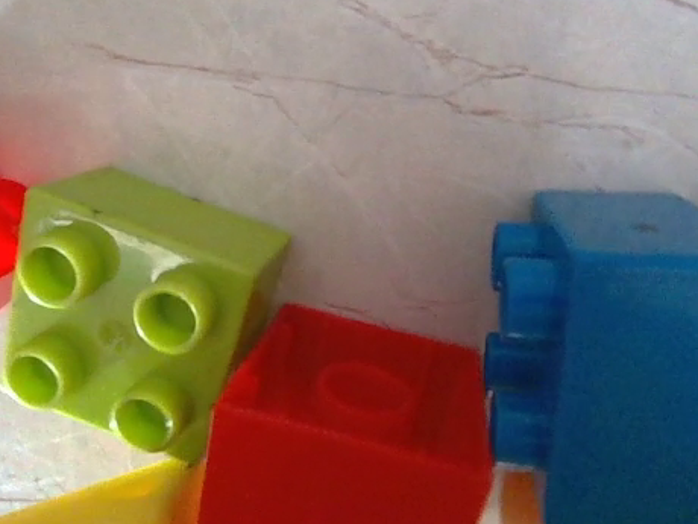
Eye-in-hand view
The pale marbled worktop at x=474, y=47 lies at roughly 3.1 in from the camera.
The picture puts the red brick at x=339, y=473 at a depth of 2.6 in.
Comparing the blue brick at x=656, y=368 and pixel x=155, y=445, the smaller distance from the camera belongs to the blue brick at x=656, y=368.
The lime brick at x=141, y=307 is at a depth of 2.9 in.
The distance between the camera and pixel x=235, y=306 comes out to 3.0 in.
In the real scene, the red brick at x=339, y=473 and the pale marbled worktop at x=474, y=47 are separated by 2.2 in, point to point.
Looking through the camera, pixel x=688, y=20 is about 2.9 in away.
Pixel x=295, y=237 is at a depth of 3.6 in.
